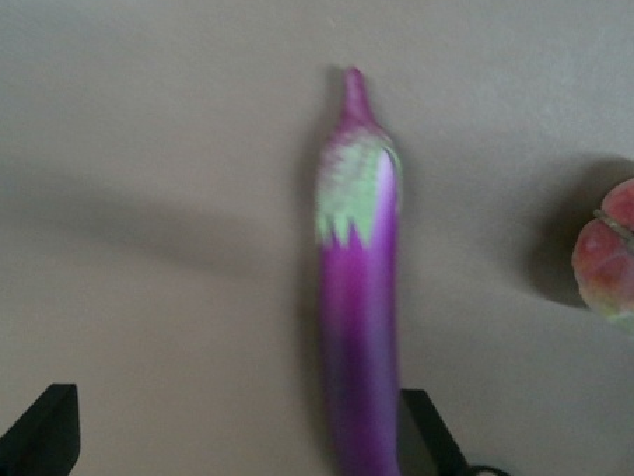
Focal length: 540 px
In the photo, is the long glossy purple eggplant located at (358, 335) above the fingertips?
yes

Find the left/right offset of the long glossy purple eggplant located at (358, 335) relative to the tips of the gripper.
4.9 centimeters to the right

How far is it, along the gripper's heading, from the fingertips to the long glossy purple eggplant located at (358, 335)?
about 8.2 centimeters

